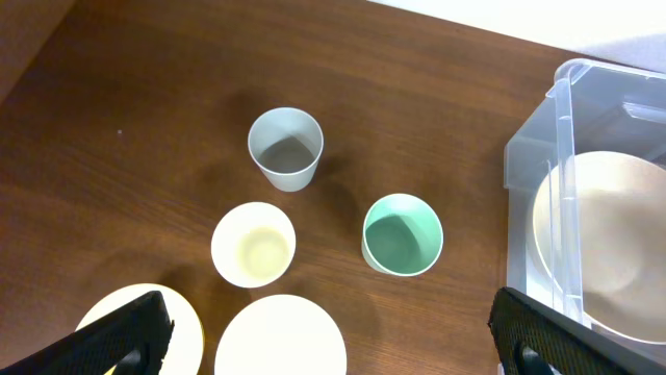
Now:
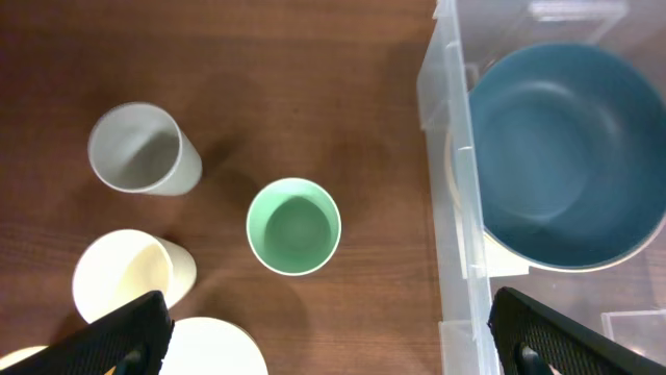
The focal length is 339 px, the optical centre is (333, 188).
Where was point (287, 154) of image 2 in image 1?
[385, 181]
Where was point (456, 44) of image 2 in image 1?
[569, 117]
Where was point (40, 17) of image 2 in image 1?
[210, 32]
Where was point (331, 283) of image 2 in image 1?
[404, 301]
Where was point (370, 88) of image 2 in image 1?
[465, 143]
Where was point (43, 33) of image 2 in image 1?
[209, 44]
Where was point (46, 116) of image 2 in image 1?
[195, 104]
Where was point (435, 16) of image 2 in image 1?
[548, 94]
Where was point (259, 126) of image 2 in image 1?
[366, 153]
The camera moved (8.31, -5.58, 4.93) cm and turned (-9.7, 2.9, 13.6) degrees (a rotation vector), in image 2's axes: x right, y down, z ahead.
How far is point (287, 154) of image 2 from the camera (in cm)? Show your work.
Match in image 1: (385, 181)
Lens distortion: small
Corrected for the turn = (385, 181) rotated by (9.7, -2.9, -13.6) degrees = (359, 113)
Parallax in x = 359 - 287 = 72 px
Pixels from centre = 359 - 333 = 26 px
Depth = (focal length · move right - pixels from centre · move ahead) / parallax = (339 · 8.31 - 26 · 4.93) / 72 = (2817.09 - 128.18) / 72 = 2688.91 / 72 = 37.3 cm
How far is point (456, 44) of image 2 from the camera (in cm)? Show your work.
Match in image 1: (569, 117)
Lens distortion: small
Corrected for the turn = (569, 117) rotated by (9.7, -2.9, -13.6) degrees = (528, 4)
Parallax in x = 528 - 456 = 72 px
Pixels from centre = 528 - 333 = 195 px
Depth = (focal length · move right - pixels from centre · move ahead) / parallax = (339 · 8.31 - 195 · 4.93) / 72 = (2817.09 - 961.35) / 72 = 1855.74 / 72 = 25.8 cm
